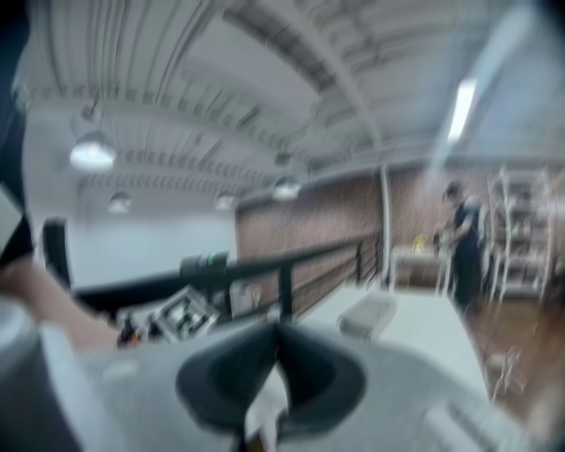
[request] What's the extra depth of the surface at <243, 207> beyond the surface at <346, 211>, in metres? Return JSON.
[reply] {"answer_m": 2.78}
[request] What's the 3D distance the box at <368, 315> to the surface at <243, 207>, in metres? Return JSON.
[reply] {"answer_m": 6.26}
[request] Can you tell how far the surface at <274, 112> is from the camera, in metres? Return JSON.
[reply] {"answer_m": 1.88}
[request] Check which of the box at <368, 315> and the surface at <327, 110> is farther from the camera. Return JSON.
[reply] {"answer": "surface at <327, 110>"}
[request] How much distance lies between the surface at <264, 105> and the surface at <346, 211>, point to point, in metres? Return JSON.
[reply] {"answer_m": 2.73}
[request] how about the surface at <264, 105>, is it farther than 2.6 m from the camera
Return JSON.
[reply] {"answer": false}
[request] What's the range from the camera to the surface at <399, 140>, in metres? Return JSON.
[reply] {"answer_m": 2.68}
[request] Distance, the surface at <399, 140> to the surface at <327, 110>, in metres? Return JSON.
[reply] {"answer_m": 1.83}
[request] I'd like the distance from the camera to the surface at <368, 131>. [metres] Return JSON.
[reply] {"answer_m": 2.63}
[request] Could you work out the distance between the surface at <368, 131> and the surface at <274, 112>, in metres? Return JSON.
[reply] {"answer_m": 1.93}
